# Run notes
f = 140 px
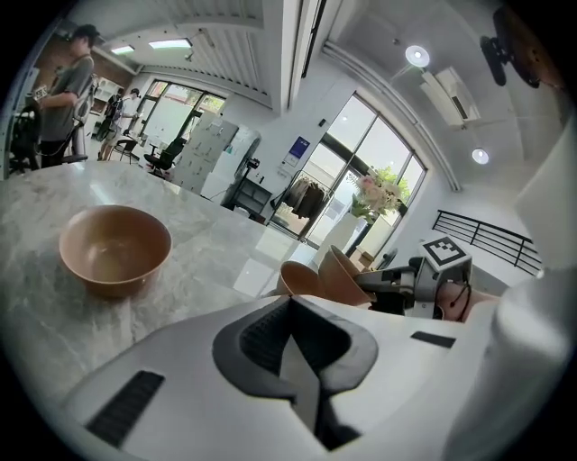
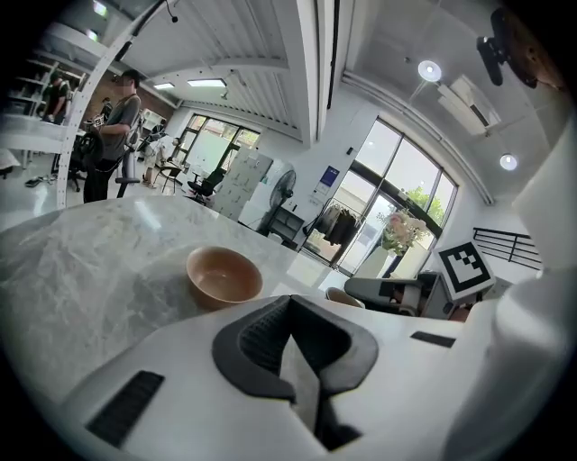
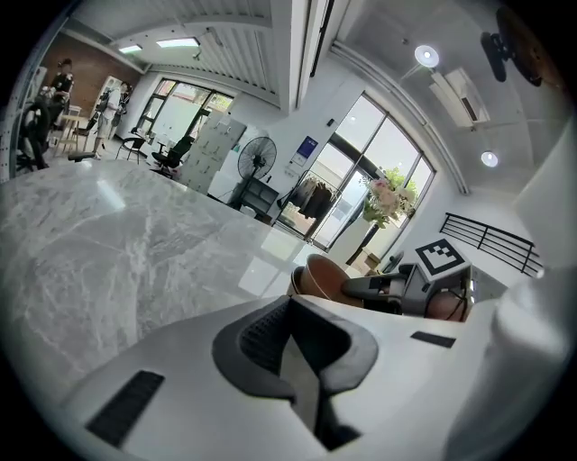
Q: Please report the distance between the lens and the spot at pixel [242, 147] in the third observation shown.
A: About 2.43 m.
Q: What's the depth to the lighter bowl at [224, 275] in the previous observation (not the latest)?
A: Estimated at 0.23 m.
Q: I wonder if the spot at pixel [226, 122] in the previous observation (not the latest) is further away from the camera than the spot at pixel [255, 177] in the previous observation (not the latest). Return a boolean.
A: True
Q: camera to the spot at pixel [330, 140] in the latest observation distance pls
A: It's roughly 2.89 m from the lens.
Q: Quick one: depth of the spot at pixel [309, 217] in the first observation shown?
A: Around 3.02 m.
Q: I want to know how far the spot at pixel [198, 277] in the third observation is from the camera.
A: Close to 0.16 m.
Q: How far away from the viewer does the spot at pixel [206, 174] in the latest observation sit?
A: Estimated at 2.45 m.
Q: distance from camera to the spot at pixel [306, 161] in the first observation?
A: The spot at pixel [306, 161] in the first observation sits about 2.90 m away.
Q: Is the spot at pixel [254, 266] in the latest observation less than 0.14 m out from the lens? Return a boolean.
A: False
